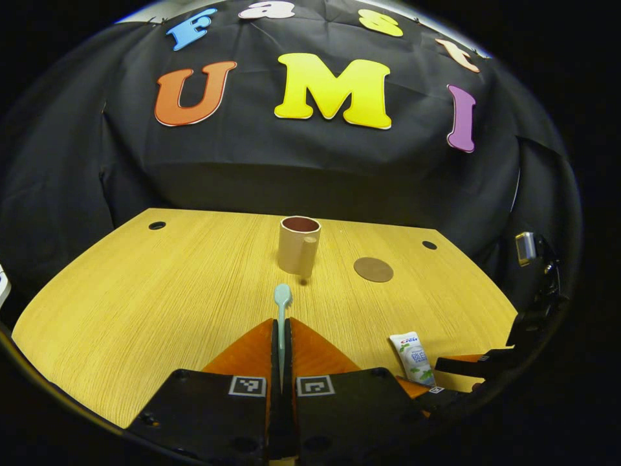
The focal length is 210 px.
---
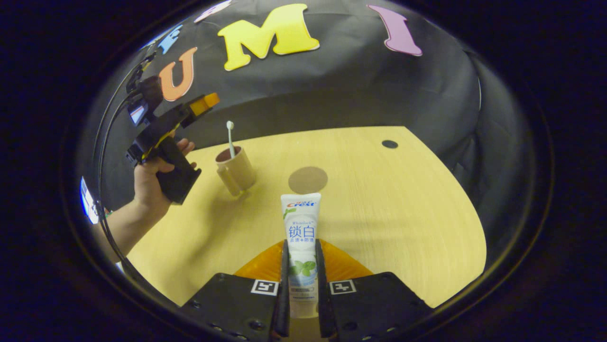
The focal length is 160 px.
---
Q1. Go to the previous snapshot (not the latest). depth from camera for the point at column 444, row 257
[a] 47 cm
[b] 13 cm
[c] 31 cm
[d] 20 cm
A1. [a]

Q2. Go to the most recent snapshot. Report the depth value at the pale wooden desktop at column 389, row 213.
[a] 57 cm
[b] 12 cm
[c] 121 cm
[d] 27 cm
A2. [d]

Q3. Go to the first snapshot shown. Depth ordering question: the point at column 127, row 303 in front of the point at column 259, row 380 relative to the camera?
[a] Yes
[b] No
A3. [b]

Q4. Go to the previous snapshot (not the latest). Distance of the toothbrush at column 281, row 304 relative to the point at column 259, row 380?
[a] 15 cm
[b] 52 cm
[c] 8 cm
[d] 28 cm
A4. [c]

